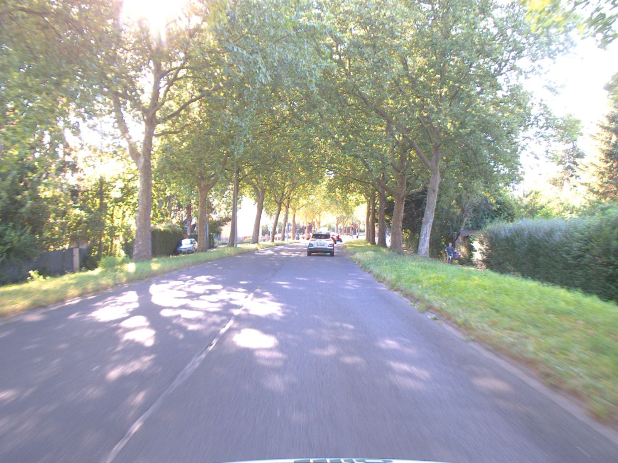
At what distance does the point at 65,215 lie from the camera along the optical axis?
1381 inches

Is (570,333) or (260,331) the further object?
(260,331)

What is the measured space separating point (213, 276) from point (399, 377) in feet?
50.8

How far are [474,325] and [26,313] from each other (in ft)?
25.6

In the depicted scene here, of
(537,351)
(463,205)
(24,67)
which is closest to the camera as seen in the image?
(537,351)

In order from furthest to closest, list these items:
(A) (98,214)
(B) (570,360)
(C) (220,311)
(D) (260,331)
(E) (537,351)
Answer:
(A) (98,214)
(C) (220,311)
(D) (260,331)
(E) (537,351)
(B) (570,360)

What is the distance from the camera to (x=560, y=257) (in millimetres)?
25751

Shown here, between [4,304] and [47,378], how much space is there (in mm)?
5928

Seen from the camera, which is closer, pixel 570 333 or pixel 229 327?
pixel 570 333

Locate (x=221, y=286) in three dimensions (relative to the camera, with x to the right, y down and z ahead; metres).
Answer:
(-2.47, 1.48, 17.51)

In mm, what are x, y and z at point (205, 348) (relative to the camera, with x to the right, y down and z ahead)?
(-1348, 1451, 8148)

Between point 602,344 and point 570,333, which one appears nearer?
point 602,344

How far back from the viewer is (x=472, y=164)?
4019 centimetres

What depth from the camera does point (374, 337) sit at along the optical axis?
9.15 metres

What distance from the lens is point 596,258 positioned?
74.7 ft

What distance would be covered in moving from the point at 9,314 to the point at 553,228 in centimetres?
2366

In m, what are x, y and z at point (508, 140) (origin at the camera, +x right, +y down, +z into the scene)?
(11.12, -4.83, 34.75)

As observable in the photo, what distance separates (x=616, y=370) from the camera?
6.25 meters

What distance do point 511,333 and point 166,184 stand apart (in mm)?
35560

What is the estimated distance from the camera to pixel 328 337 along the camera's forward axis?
9.12 m

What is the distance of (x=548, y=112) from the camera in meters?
33.9

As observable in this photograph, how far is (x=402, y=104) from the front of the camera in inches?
1317

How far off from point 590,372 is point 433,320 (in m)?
4.87
